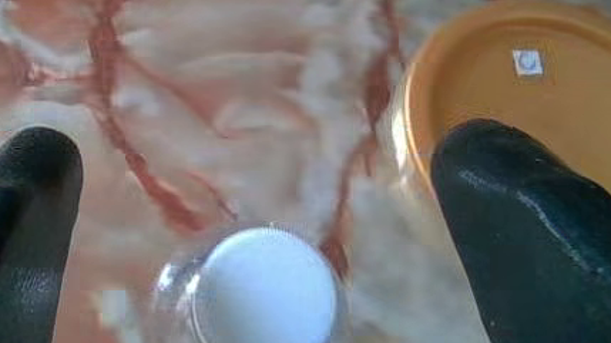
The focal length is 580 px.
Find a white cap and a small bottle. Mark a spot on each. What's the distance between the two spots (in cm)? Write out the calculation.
White cap: at (265, 295), depth ≈ 11.6 cm
Small bottle: at (247, 329), depth ≈ 11.3 cm
Offset across the image ≈ 0.7 cm
Depth offset = 11.6 − 11.3 = 0.3 cm
Straight-line distance = √(offset across the image² + depth offset²) = √(0.7² + 0.3²) = 0.8 cm
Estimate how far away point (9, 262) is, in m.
0.068
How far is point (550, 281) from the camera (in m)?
0.069
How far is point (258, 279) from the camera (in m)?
0.117
